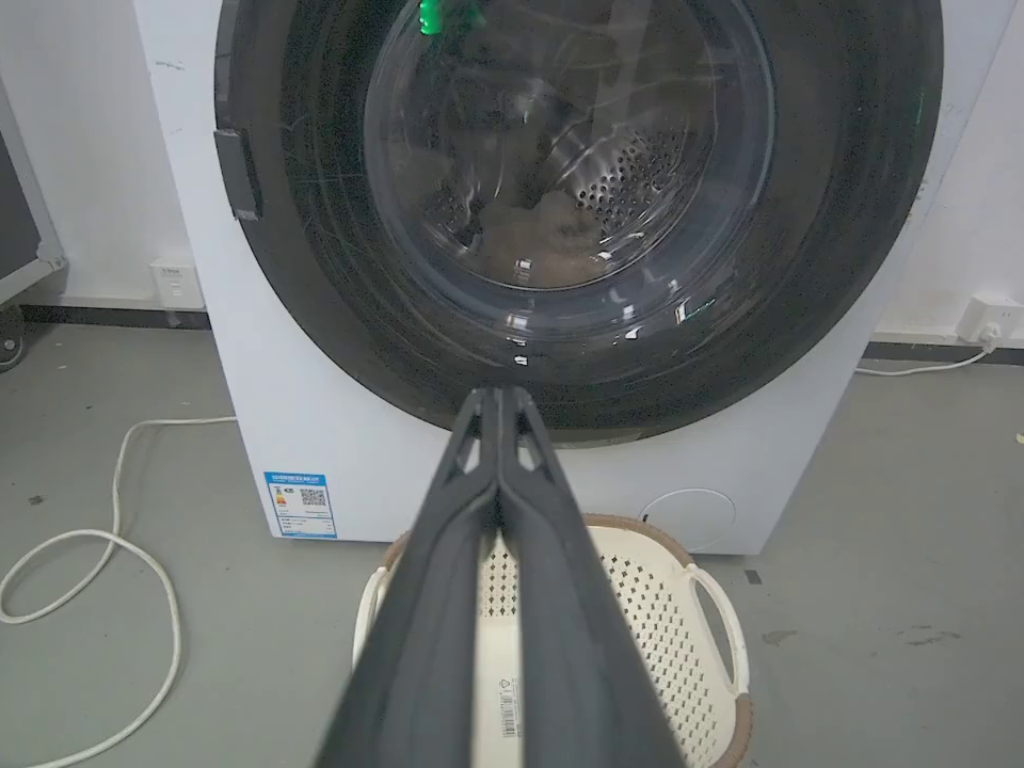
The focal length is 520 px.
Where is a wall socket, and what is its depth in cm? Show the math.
Pixel: (994, 310)
Edge pixels: (965, 310), (1012, 332)
Apparent span = sqrt((1012 - 965)^2 + (332 - 310)^2) = 52 px
Real span: about 10.7 cm
Depth = focal length * real span / apparent span = 520 * 10.7 / 52 = 107.0 cm
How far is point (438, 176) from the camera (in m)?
0.426
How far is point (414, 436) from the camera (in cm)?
53.5
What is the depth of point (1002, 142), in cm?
85.9
